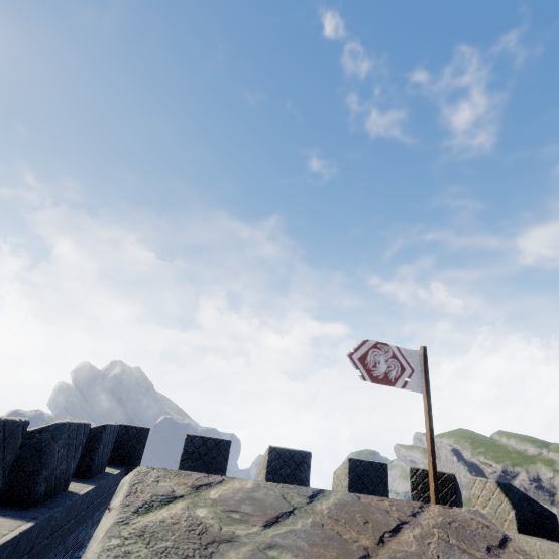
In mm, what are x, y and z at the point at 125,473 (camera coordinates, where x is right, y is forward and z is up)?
(-4034, 8543, -5140)

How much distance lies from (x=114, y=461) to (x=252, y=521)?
976 centimetres

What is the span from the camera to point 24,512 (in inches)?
152

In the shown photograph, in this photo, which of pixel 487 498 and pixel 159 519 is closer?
pixel 159 519

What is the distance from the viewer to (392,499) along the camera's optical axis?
1.23 meters

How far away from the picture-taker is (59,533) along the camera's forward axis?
4391 millimetres

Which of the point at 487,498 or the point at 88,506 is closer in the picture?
the point at 88,506

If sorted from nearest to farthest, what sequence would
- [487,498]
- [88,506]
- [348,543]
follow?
[348,543] → [88,506] → [487,498]

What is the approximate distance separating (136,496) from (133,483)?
0.06m

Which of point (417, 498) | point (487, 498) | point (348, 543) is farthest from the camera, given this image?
point (417, 498)

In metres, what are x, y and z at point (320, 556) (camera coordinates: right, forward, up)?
(0.11, 0.88, -0.74)

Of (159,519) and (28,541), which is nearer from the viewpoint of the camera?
(159,519)

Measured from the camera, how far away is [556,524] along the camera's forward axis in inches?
318

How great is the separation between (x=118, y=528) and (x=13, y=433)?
3319mm

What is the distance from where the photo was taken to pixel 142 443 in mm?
9401

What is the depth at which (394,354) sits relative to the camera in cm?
1126

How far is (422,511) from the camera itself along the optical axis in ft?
3.95

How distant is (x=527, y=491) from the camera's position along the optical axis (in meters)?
78.0

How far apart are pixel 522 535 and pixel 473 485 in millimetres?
1540

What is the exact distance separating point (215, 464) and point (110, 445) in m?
3.20

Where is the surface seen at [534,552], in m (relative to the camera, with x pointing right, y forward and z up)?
(5.36, 7.11, -5.79)

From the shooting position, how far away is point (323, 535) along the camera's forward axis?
96 cm

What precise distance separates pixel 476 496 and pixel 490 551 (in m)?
10.5
